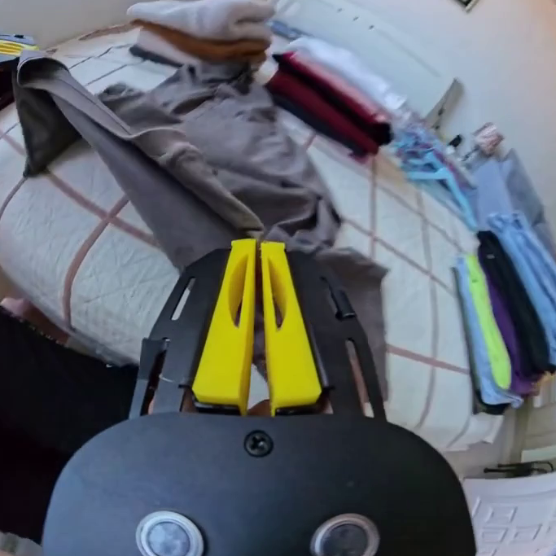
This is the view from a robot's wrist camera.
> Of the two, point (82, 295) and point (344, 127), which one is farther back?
point (344, 127)
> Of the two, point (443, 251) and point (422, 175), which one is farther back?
point (422, 175)
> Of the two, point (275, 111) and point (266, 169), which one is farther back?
point (275, 111)
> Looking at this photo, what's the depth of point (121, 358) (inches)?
8.5
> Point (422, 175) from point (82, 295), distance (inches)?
39.0
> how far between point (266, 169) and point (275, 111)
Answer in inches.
9.8
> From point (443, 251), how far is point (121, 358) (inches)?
30.0
